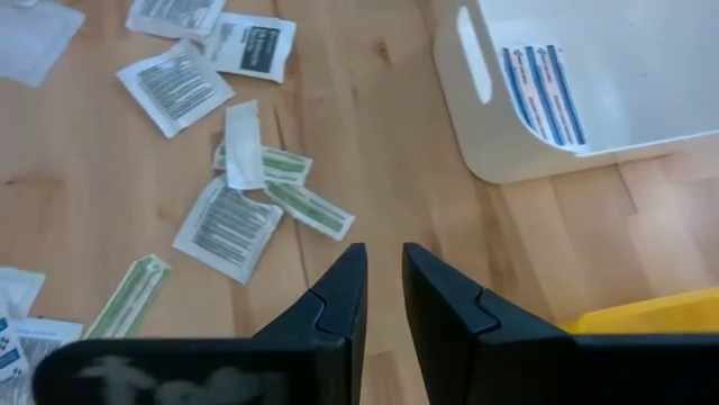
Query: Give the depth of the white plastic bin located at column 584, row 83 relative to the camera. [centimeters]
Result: Maybe 27 cm.
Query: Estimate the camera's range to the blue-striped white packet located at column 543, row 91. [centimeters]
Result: Somewhere near 26 cm.
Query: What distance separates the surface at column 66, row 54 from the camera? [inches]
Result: Maybe 9 in.
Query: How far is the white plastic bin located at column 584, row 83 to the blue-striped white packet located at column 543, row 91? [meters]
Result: ~0.04 m
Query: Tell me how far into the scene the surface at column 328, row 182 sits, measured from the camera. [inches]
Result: It's 9 in away.
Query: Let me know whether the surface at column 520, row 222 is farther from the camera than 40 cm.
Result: No.
